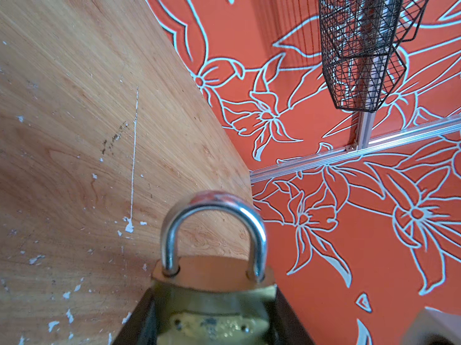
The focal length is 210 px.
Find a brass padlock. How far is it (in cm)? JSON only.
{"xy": [214, 293], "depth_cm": 7.2}
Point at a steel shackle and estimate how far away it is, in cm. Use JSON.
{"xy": [218, 200], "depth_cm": 6.8}
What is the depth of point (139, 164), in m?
0.250
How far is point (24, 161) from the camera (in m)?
0.144
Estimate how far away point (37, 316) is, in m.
0.131
